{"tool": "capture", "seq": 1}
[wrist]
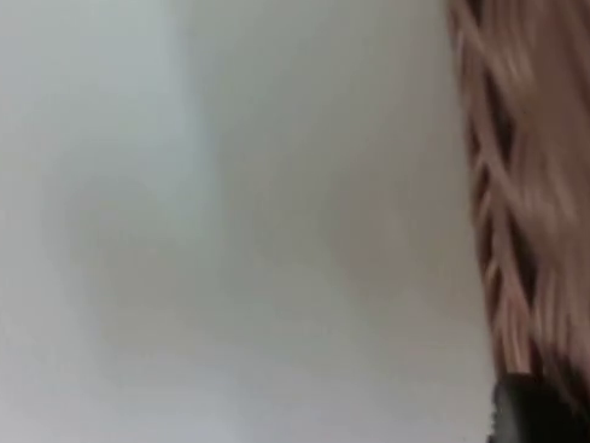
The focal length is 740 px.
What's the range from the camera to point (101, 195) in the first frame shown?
Around 13.5 cm
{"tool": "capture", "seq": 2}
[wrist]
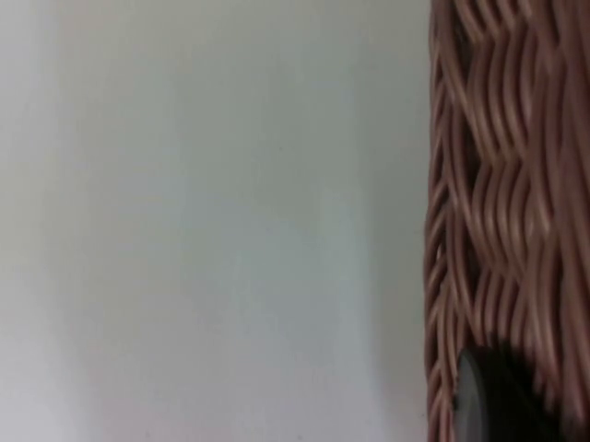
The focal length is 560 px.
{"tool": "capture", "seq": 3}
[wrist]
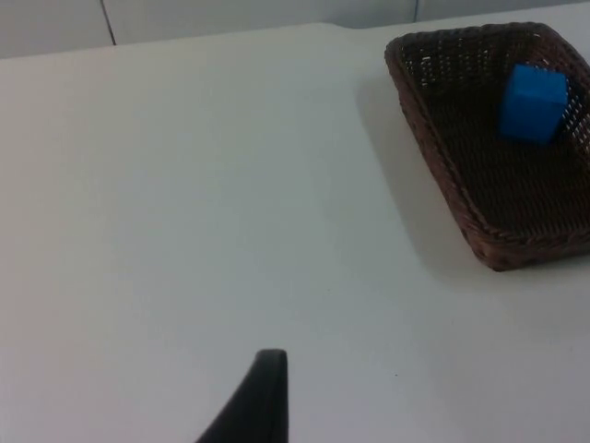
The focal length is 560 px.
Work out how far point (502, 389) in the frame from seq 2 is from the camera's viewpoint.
Around 12.0 cm
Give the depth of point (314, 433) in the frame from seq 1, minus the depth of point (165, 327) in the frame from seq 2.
-8.5 cm
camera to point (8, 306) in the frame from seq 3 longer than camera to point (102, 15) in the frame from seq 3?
No
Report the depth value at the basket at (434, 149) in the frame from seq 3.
Around 48.6 cm
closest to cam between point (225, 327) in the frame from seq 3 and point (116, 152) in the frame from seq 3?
Point (225, 327) in the frame from seq 3
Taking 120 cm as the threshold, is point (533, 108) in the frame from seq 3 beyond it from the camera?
No
